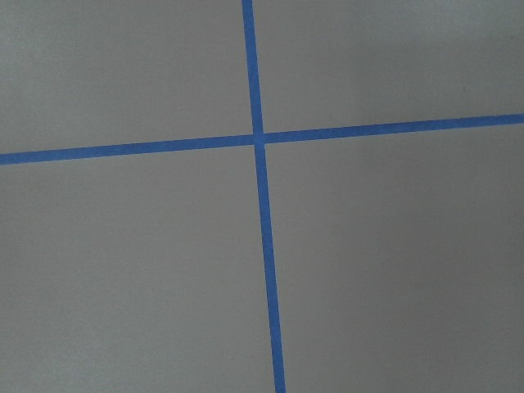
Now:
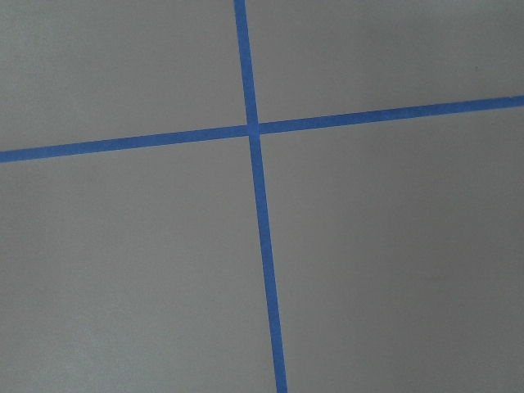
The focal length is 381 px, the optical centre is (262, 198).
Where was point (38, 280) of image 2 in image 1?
[43, 280]
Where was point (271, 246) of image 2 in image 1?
[273, 250]
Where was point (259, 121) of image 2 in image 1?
[265, 131]
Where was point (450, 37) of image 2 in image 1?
[441, 60]
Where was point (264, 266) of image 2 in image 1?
[265, 269]
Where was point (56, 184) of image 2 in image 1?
[66, 186]
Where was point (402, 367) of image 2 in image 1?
[396, 369]
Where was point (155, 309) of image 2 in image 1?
[159, 310]
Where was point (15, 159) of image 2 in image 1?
[27, 160]
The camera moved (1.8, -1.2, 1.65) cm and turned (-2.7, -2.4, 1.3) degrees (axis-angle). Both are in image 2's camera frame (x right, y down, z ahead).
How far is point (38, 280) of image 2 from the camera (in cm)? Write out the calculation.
In image 1: (43, 280)
Lens distortion: small
Without the rotation = (43, 280) rotated by (2.7, 2.4, -1.3) degrees = (67, 264)
Parallax in x = 67 − 38 = 29 px
Pixels from centre = 67 − 262 = -195 px
Depth = (focal length × move right − pixels from centre × move ahead) / parallax = (381 × 1.8 − (-195) × 1.65) / 29 = (685.8 − (-321.75)) / 29 = 1007.55 / 29 = 34.7 cm
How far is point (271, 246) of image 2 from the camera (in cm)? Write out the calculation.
In image 1: (273, 250)
Lens distortion: small
Without the rotation = (273, 250) rotated by (2.7, 2.4, -1.3) degrees = (290, 231)
Parallax in x = 290 − 271 = 19 px
Pixels from centre = 290 − 262 = 28 px
Depth = (focal length × move right − pixels from centre × move ahead) / parallax = (381 × 1.8 − 28 × 1.65) / 19 = (685.8 − 46.2) / 19 = 639.6 / 19 = 33.7 cm
